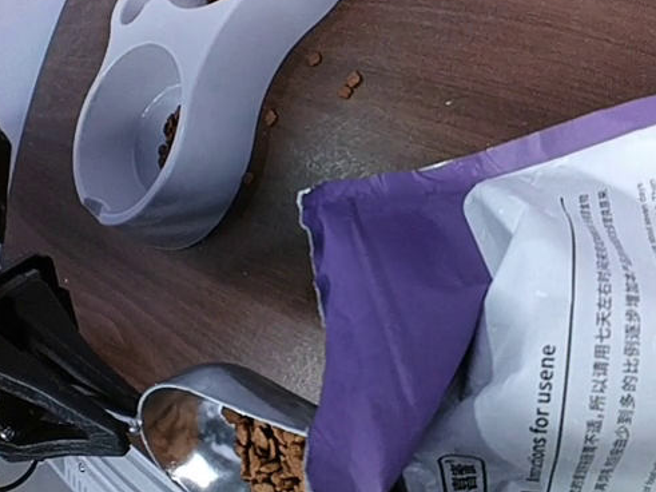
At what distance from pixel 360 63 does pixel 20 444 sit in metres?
0.266

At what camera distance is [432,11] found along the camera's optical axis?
9.31 inches

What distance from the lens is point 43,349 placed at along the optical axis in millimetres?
159

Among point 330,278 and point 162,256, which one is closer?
point 330,278

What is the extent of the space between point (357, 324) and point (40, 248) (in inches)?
18.71

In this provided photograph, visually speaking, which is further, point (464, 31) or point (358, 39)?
point (358, 39)

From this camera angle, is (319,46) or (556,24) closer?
(556,24)

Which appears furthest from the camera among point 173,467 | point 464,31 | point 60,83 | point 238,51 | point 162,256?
point 60,83

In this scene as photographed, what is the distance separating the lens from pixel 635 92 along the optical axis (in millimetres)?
182

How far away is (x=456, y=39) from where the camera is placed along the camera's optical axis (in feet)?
0.752

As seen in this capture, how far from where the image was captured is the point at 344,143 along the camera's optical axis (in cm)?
26.0

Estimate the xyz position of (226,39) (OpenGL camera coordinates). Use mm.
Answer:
(-63, 124, -250)

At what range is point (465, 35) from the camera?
0.227m

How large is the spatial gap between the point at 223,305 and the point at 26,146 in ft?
1.294

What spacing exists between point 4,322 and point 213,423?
10.1 centimetres

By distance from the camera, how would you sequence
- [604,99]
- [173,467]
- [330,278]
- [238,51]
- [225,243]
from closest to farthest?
[330,278]
[173,467]
[604,99]
[238,51]
[225,243]

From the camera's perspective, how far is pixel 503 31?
217mm

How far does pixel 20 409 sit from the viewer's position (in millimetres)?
152

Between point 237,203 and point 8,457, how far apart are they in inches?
8.08

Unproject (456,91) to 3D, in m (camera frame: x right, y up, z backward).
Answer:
(0.068, 0.084, -0.229)

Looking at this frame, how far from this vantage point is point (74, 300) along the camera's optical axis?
395 millimetres

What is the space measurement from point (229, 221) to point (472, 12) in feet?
0.659

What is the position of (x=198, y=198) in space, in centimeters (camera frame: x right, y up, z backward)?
(-8.2, 3.0, -28.0)
